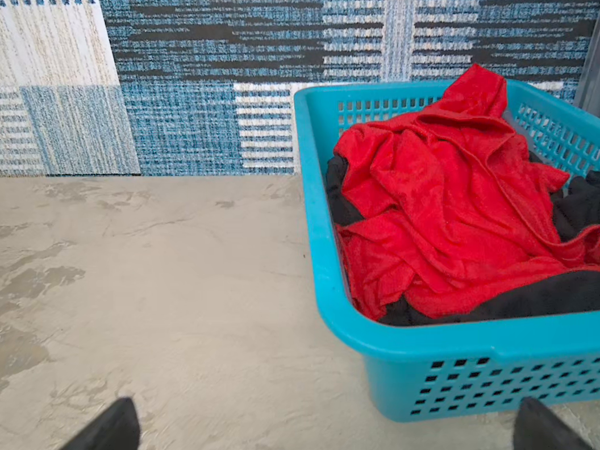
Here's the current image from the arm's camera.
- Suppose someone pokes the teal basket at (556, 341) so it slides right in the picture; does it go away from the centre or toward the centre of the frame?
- Away from the centre
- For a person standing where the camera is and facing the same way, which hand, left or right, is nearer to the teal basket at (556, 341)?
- Right
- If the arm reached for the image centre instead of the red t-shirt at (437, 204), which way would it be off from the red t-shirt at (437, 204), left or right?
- Left
